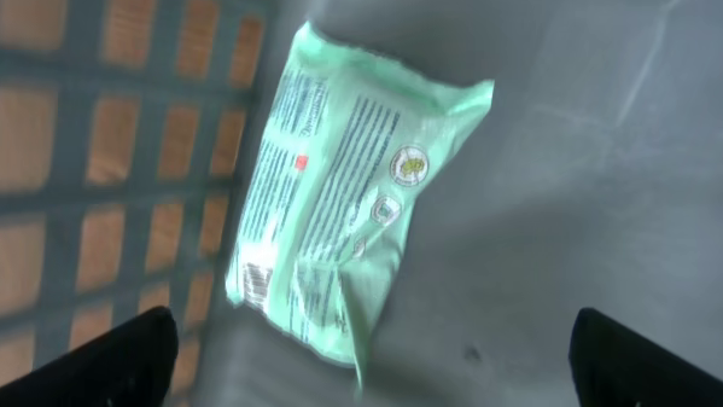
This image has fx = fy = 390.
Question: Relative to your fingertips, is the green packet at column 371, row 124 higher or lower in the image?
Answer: Higher.

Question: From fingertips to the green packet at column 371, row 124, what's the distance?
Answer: About 0.067 m.

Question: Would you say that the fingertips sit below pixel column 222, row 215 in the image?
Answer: Yes.

